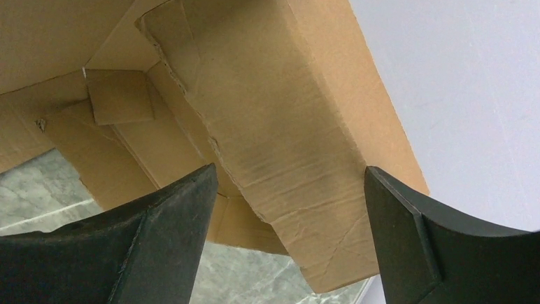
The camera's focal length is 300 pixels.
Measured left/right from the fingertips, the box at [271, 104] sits 0.01 m to the left.
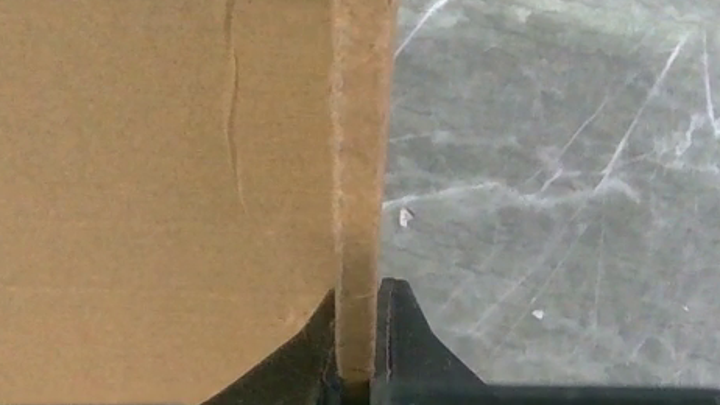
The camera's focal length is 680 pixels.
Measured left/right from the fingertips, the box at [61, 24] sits 0.07 m to the left.
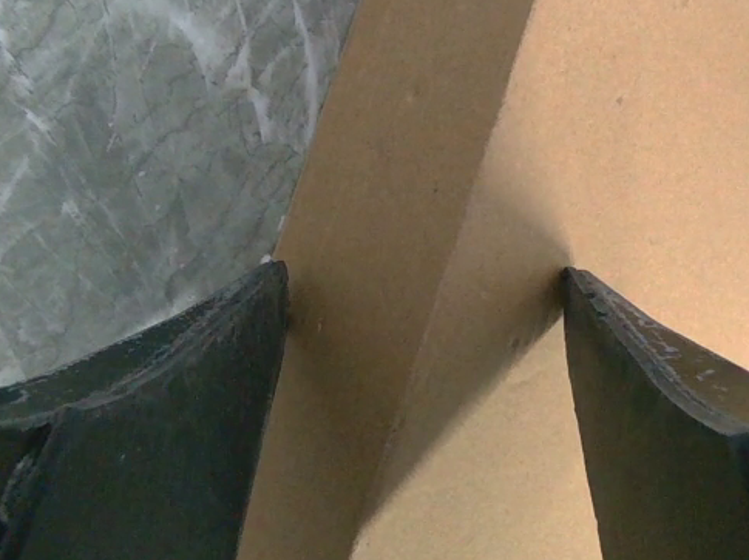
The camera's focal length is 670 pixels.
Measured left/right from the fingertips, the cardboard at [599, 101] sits 0.04 m to the right.
